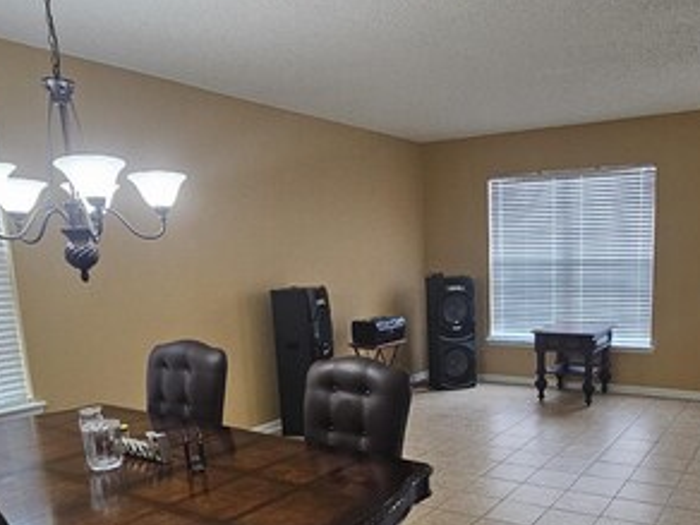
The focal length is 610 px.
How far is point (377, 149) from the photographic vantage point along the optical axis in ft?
20.6

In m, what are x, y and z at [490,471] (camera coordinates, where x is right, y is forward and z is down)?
(0.94, 3.78, 1.38)

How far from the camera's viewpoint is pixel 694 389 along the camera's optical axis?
16.7 ft

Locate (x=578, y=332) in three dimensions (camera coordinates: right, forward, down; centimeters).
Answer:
(216, 538, 65)

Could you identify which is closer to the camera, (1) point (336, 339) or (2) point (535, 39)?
(2) point (535, 39)

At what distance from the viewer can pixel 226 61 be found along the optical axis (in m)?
4.12

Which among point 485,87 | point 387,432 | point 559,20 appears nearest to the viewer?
point 387,432

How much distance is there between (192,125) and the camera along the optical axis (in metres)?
4.67

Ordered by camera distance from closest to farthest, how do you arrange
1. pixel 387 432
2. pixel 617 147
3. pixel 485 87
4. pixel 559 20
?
pixel 387 432 → pixel 559 20 → pixel 485 87 → pixel 617 147

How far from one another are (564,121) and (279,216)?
2718 millimetres

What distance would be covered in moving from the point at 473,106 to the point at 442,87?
2.15 feet

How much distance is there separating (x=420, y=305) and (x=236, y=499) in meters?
5.07

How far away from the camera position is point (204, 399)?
291 cm

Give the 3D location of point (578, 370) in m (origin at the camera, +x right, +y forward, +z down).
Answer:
(2.25, 5.57, 1.05)

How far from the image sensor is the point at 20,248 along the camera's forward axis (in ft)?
12.3

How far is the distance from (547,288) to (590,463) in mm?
2654

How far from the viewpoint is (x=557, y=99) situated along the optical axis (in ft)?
15.8

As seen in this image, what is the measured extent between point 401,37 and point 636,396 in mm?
3891

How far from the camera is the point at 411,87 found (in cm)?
460

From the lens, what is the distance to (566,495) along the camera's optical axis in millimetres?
3263

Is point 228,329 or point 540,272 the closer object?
point 228,329

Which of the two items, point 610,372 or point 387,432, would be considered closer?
point 387,432

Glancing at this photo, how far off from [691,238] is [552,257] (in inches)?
54.0
